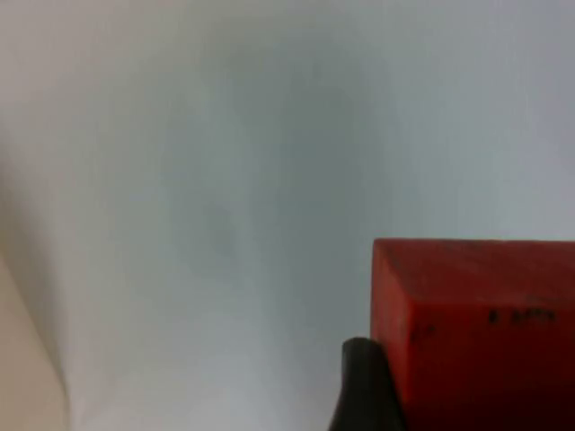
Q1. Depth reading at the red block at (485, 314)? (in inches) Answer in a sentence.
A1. The range from the camera to the red block at (485, 314) is 3.4 inches.

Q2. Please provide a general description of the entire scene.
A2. The image is a blurry close-up of a plain, pale grey background with soft shadows. A red, block-shaped object occupies the lower right corner, with a dark object beside it. A beige object is partly visible at the left edge.

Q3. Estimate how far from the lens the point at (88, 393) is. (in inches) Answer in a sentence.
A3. The distance from the camera to the point at (88, 393) is 12.8 inches.

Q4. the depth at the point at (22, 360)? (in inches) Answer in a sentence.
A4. The z-distance from the camera to the point at (22, 360) is 12.2 inches.

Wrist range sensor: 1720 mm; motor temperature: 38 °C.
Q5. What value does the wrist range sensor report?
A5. The wrist range sensor reports 1720 mm.

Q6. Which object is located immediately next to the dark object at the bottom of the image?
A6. A red, block-shaped object is immediately next to the dark object.

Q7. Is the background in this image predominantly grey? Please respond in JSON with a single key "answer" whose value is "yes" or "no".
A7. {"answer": "yes"}

